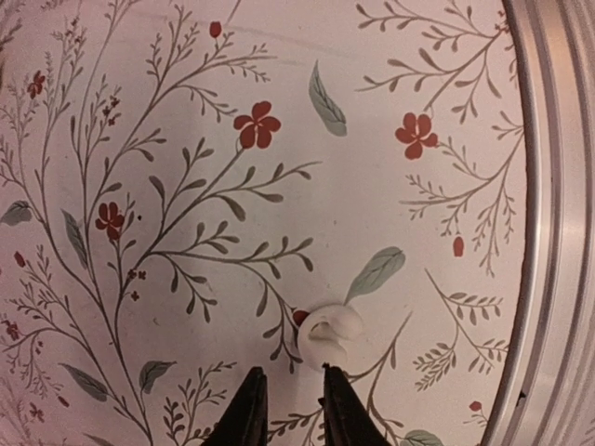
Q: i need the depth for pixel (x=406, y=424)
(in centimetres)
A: It's roughly 12.5 centimetres from the lens.
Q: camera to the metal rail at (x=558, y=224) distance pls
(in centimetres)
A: 11.9 centimetres, roughly.
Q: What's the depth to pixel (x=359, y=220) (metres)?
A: Its depth is about 0.119 metres.
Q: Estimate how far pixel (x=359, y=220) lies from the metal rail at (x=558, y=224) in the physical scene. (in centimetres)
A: About 10.5 centimetres apart.
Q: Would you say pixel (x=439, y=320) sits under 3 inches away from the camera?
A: no
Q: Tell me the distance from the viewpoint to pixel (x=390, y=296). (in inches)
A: Somewhere near 4.8 inches.
